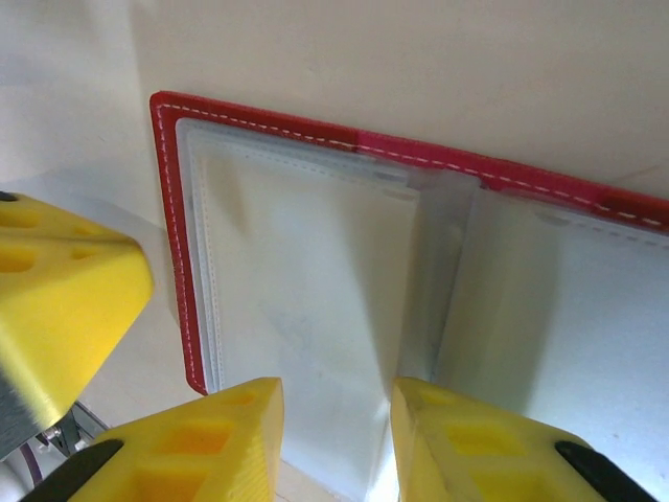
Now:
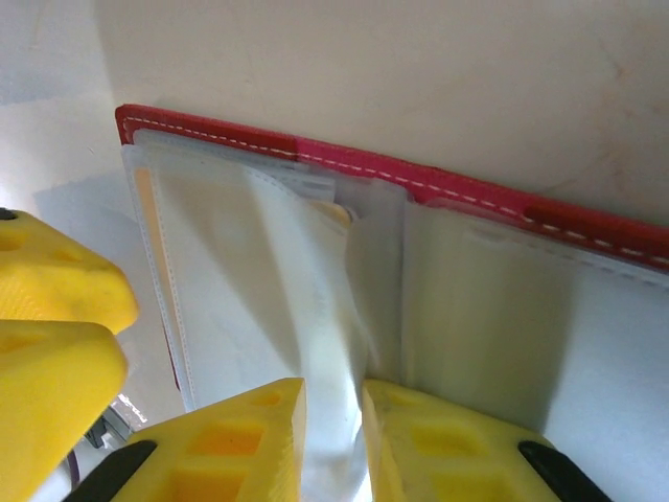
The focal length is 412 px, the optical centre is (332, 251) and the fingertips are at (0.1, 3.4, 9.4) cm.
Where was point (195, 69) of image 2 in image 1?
[247, 55]
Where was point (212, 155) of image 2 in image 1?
[265, 142]
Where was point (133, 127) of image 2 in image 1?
[169, 114]
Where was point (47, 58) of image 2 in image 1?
[56, 39]
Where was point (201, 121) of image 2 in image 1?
[249, 111]
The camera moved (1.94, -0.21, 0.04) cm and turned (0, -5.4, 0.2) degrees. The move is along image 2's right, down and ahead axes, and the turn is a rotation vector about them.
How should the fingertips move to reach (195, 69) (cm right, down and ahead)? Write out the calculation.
Match in image 1: (247, 55)
Lens distortion: small
Corrected for the turn = (247, 55) rotated by (0, 5.4, -0.2) degrees = (286, 58)
Disparity in x = 286 - 195 = 91 px
Pixels from centre = 286 - 332 = -46 px
Depth = (focal length * move right - pixels from centre * move ahead) / disparity = (412 * 1.94 - (-46) * 0.04) / 91 = (799.28 - (-1.84)) / 91 = 801.12 / 91 = 8.8 cm
Right of the camera = (x - centre x) * depth / focal length = (195 - 332) * 8.8 / 412 = -2.9 cm
Down from the camera = (y - centre y) * depth / focal length = (69 - 251) * 8.8 / 412 = -3.9 cm
Offset = (right, down, depth) - fingertips = (-2.9, -3.9, 8.8) - (0.1, 3.4, 9.4) = (-3.0, -7.3, -0.6) cm
Between the fingers? no
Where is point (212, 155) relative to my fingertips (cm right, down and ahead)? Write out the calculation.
Match in image 1: (265, 142)
Lens distortion: small
Corrected for the turn = (265, 142) rotated by (0, 5.4, -0.2) degrees = (304, 143)
Disparity in x = 304 - 212 = 92 px
Pixels from centre = 304 - 332 = -28 px
Depth = (focal length * move right - pixels from centre * move ahead) / disparity = (412 * 1.94 - (-28) * 0.04) / 92 = (799.28 - (-1.12)) / 92 = 800.4 / 92 = 8.7 cm
Right of the camera = (x - centre x) * depth / focal length = (212 - 332) * 8.7 / 412 = -2.5 cm
Down from the camera = (y - centre y) * depth / focal length = (155 - 251) * 8.7 / 412 = -2.0 cm
Offset = (right, down, depth) - fingertips = (-2.5, -2.0, 8.7) - (0.1, 3.4, 9.4) = (-2.6, -5.4, -0.7) cm
Between the fingers? no
